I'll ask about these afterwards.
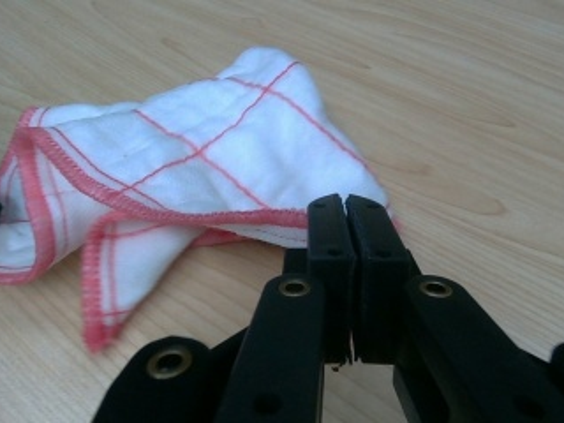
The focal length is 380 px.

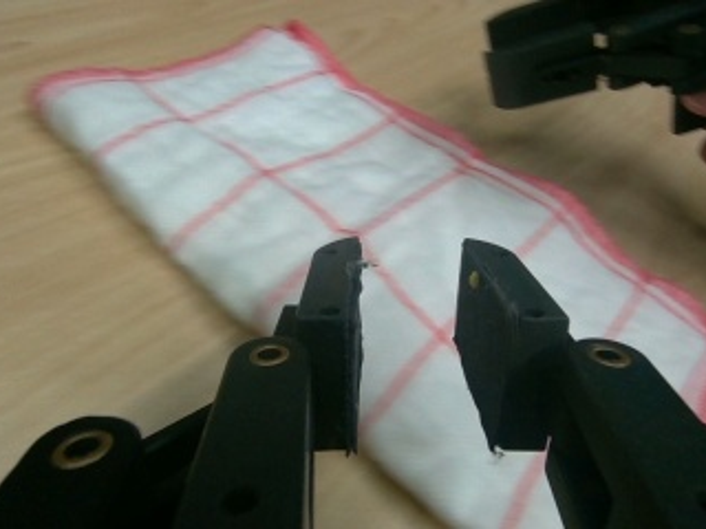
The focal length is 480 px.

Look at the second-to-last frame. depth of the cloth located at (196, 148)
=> 7.1 in
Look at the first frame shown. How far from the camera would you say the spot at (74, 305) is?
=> 6.7 in
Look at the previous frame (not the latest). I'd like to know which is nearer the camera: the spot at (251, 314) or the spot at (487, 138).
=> The spot at (251, 314)
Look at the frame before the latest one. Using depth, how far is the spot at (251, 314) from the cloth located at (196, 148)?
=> 3.1 in
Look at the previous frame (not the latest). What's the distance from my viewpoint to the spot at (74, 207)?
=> 6.2 in
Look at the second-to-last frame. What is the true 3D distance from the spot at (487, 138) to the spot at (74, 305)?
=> 9.0 in
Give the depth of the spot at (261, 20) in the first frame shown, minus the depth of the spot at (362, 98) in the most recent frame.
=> 2.4 in
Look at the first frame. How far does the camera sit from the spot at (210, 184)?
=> 6.7 in
